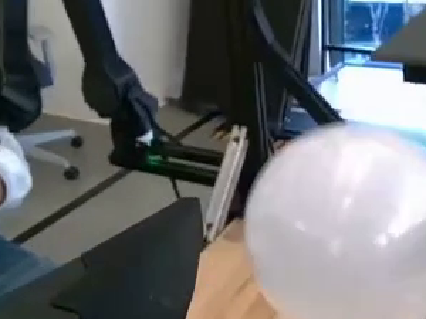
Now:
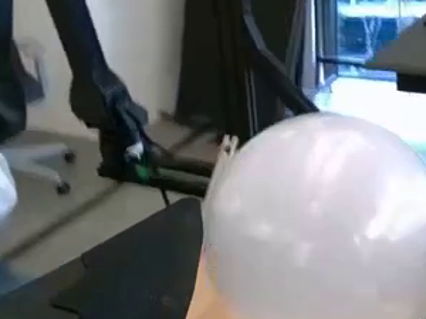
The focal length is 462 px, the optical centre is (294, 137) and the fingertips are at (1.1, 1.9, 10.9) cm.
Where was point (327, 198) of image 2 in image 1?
[353, 200]
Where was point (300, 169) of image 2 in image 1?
[328, 175]
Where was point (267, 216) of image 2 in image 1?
[299, 214]
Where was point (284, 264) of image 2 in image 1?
[314, 257]
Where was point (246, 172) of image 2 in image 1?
[278, 176]
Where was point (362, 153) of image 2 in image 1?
[385, 162]
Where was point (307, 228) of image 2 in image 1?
[335, 226]
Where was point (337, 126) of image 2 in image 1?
[361, 137]
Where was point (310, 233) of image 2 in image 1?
[338, 230]
